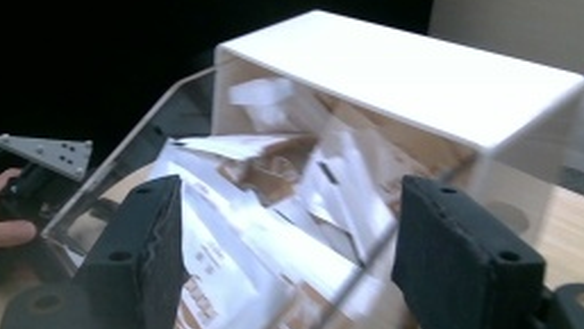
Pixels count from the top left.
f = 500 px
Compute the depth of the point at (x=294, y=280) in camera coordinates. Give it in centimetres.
16.5 cm

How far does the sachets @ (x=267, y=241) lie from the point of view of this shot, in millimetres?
178 mm

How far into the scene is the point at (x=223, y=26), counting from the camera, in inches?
36.6 in

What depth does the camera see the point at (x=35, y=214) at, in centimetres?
40.9 cm

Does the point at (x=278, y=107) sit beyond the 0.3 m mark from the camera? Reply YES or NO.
NO

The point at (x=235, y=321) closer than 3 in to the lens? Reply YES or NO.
NO

